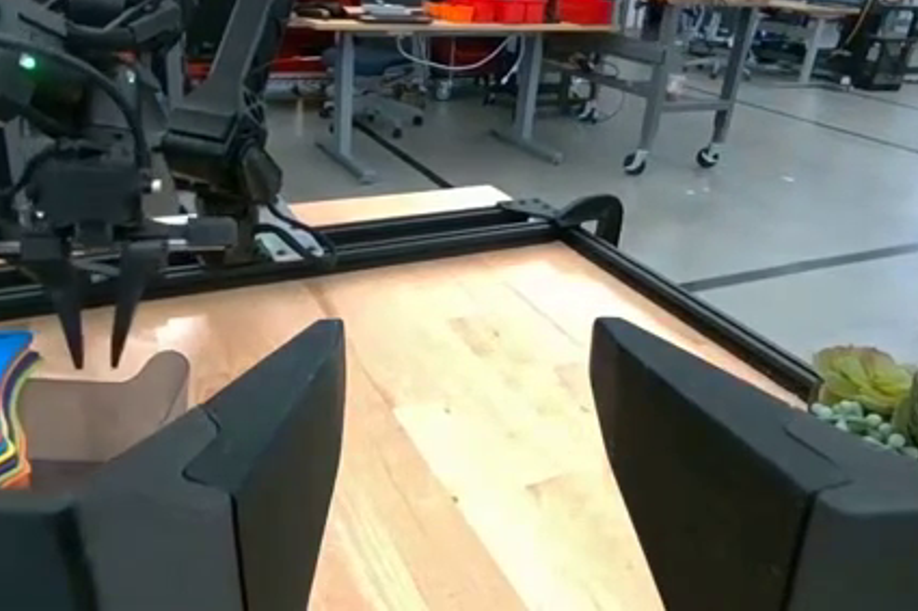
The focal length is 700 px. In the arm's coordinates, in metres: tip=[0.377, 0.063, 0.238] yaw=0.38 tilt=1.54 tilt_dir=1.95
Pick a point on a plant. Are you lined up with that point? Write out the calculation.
Plant: pixel (867, 381)
Spot straight below the gripper: below the picture
Error right in the picture: about 0.268 m
Error up in the picture: about 0.250 m
Picture right, in the arm's axes = (cos(yaw), sin(yaw)) = (cos(0.38), sin(0.38)) = (0.929, 0.371)
Picture up, in the arm's axes = (-sin(yaw), cos(yaw)) = (-0.371, 0.929)
Move = error right * picture right + error up * picture up = 0.268 * (0.929, 0.371) + 0.250 * (-0.371, 0.929) = (0.156, 0.332) m
Target = tip + move = (0.377, 0.063) + (0.156, 0.332) = (0.533, 0.395) m
Distance to move = sqrt(0.156^2 + 0.332^2) = 0.367 m
Lined up (within 0.02 m)? 0.367 >= 0.02, so no
